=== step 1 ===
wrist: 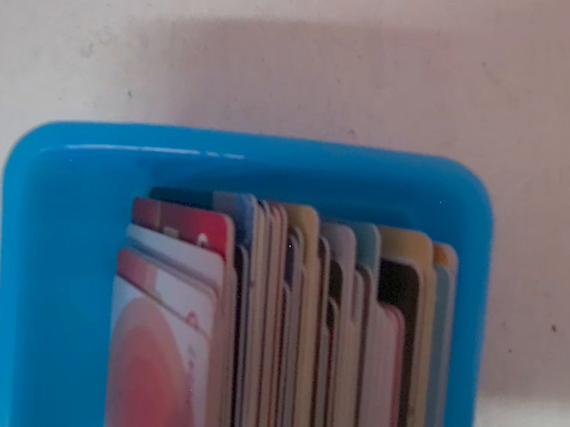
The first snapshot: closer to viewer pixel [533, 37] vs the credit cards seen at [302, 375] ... the credit cards seen at [302, 375]
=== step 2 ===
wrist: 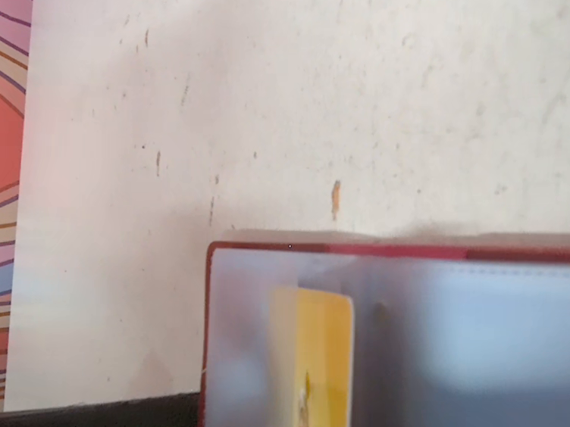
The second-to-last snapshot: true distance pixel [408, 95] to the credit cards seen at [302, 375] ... 8 centimeters
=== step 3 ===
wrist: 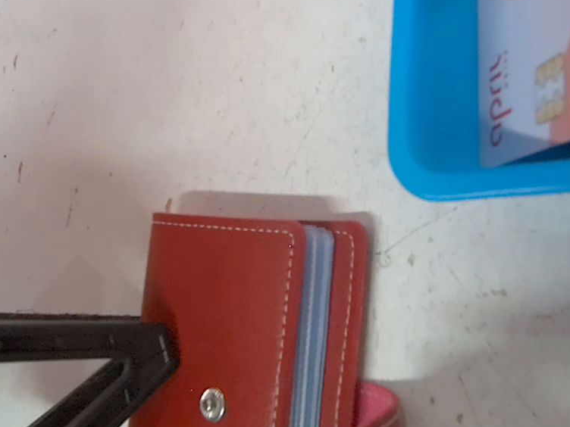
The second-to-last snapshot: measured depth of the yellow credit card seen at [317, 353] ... 11 centimeters
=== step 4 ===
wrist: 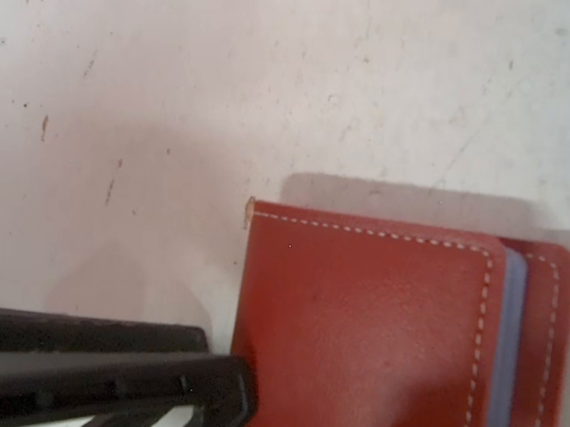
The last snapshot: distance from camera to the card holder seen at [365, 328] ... 11 centimeters
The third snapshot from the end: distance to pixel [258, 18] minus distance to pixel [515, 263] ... 9 centimeters
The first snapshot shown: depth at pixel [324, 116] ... 13 centimeters
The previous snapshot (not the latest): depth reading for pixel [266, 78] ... 18 centimeters
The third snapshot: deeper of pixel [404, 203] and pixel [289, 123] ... pixel [289, 123]
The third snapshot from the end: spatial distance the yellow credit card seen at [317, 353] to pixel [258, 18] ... 11 centimeters
